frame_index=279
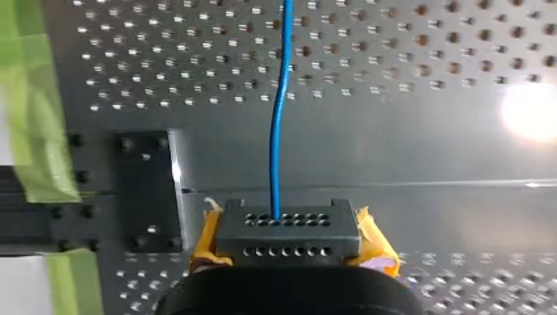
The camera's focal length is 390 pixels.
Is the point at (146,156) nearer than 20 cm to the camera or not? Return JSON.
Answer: {"result": false}
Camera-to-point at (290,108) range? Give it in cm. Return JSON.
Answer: {"result_cm": 29.2}
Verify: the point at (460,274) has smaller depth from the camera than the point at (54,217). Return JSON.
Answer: {"result": true}
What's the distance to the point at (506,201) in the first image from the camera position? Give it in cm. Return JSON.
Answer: {"result_cm": 27.7}
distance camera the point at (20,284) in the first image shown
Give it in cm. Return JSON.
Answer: {"result_cm": 36.1}
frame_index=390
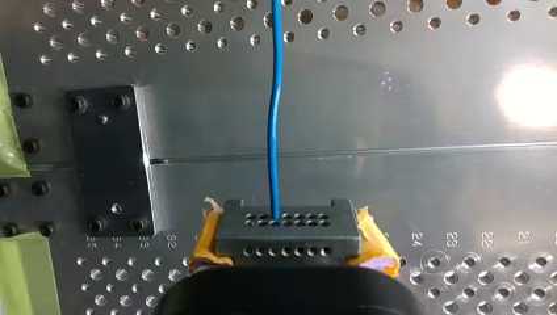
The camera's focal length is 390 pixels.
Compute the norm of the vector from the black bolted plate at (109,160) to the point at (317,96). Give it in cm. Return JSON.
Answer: {"result_cm": 14.1}
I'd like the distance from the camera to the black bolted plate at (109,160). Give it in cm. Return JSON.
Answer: {"result_cm": 26.0}
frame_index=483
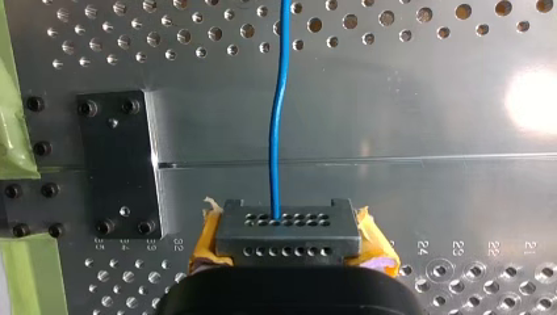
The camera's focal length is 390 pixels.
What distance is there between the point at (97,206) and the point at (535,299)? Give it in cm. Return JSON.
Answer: {"result_cm": 28.6}
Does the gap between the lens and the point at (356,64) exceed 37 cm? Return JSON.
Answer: {"result": false}
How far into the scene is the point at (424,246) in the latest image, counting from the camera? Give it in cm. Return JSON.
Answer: {"result_cm": 24.3}
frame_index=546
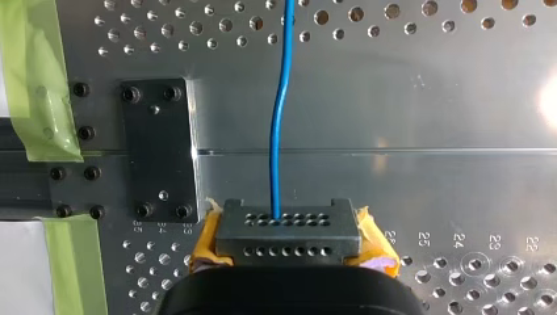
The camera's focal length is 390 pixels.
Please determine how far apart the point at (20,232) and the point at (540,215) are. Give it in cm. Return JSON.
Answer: {"result_cm": 37.2}
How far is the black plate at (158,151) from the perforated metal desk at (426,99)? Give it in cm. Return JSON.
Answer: {"result_cm": 17.6}
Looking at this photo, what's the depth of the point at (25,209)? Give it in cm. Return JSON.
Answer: {"result_cm": 32.4}
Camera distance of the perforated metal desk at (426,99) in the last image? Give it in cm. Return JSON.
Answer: {"result_cm": 22.9}
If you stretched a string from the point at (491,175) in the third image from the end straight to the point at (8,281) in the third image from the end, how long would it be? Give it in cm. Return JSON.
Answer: {"result_cm": 34.3}
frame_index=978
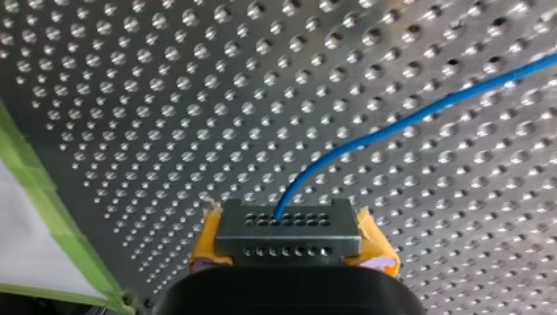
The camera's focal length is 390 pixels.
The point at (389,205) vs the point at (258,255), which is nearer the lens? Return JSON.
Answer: {"result": "point at (258,255)"}
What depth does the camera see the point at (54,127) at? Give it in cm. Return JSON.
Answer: {"result_cm": 31.7}
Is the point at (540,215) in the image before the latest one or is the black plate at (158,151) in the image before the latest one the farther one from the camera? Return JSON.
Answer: {"result": "black plate at (158,151) in the image before the latest one"}
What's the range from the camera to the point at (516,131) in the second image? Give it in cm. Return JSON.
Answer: {"result_cm": 22.1}
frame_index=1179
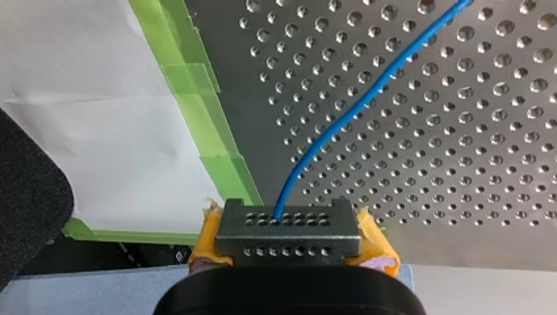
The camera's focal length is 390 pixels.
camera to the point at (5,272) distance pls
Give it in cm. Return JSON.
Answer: {"result_cm": 47.6}
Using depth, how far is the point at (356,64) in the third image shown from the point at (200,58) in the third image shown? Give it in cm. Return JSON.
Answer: {"result_cm": 9.5}
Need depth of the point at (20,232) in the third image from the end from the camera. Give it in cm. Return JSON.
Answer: {"result_cm": 32.1}
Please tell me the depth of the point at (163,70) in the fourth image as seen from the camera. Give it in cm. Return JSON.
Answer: {"result_cm": 26.3}
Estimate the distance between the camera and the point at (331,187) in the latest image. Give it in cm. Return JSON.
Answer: {"result_cm": 35.2}
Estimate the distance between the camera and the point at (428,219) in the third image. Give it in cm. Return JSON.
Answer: {"result_cm": 23.9}
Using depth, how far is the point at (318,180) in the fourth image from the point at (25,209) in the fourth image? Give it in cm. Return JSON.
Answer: {"result_cm": 24.5}
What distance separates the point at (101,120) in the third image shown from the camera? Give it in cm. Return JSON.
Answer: {"result_cm": 25.8}
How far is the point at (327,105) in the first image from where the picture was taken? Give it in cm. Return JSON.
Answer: {"result_cm": 28.7}
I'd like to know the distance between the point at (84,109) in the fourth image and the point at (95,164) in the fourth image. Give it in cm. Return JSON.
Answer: {"result_cm": 4.0}
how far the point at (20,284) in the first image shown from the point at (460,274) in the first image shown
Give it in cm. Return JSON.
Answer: {"result_cm": 37.6}
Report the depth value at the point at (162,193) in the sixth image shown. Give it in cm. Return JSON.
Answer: {"result_cm": 43.4}
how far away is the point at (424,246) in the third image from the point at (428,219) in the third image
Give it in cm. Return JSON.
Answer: {"result_cm": 1.7}
